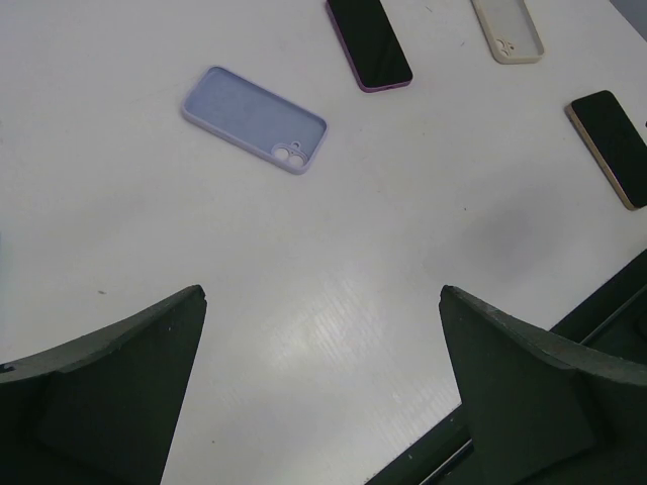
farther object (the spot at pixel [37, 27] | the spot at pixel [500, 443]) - the spot at pixel [37, 27]
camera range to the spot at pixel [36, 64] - 0.414 m
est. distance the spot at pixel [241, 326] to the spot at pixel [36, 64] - 0.352 m
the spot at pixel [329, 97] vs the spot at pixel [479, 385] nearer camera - the spot at pixel [479, 385]
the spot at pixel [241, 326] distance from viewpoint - 0.371 m
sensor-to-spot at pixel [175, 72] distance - 0.438 m
